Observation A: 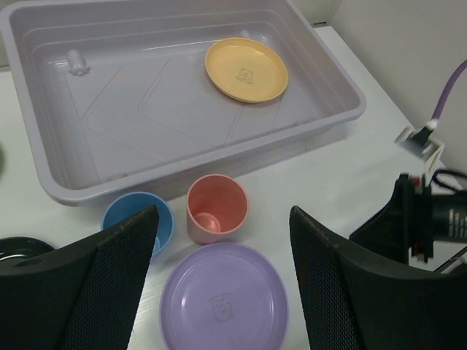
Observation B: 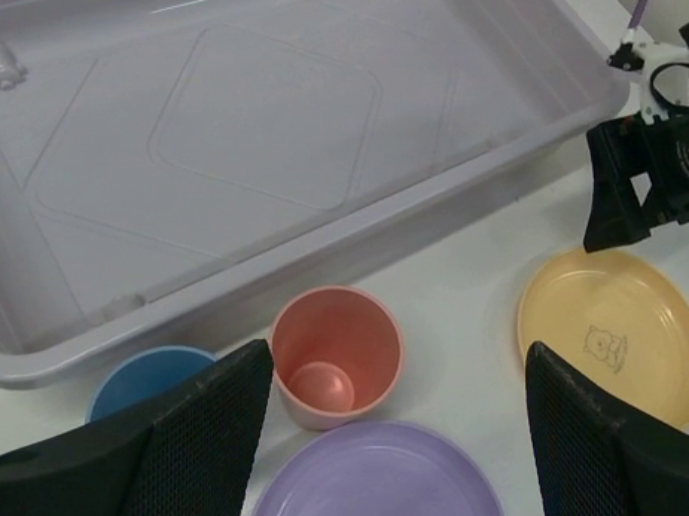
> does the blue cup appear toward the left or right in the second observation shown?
Left
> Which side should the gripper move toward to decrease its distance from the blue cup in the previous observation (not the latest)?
Left
